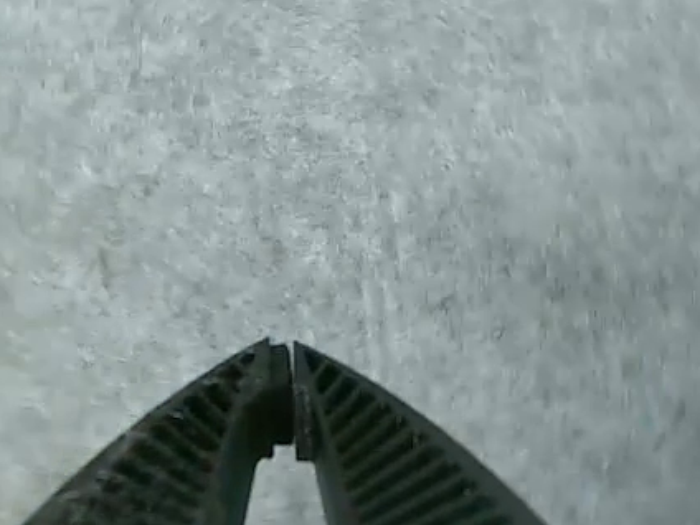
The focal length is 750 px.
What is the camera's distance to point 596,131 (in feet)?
0.928

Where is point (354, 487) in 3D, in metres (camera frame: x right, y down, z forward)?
(0.001, 0.029, 0.098)

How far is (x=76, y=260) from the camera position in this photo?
263mm

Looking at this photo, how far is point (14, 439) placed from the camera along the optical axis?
0.824ft

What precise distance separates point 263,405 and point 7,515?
0.173 meters

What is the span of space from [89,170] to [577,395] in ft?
0.625

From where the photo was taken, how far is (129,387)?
0.256 meters

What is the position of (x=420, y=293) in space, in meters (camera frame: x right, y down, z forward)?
(0.025, 0.011, 0.268)

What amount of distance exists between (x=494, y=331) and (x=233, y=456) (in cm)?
17.4

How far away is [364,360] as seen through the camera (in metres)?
0.262

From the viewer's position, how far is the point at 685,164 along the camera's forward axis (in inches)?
11.12

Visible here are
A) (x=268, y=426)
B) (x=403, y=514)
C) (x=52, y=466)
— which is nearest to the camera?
(x=403, y=514)

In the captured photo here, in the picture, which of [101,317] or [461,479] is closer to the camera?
[461,479]

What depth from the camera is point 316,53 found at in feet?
0.925

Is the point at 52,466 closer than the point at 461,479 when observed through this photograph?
No

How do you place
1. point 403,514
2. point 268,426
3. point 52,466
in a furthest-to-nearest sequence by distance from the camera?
point 52,466, point 268,426, point 403,514

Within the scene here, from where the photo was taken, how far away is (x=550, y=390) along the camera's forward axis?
26.4cm

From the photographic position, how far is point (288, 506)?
25.3 cm

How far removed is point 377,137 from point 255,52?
56 mm

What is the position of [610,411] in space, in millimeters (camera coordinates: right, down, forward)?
(90, 52, 264)

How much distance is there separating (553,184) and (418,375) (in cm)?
8.7

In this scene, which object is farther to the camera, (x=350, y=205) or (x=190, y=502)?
(x=350, y=205)

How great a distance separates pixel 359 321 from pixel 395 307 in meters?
0.014
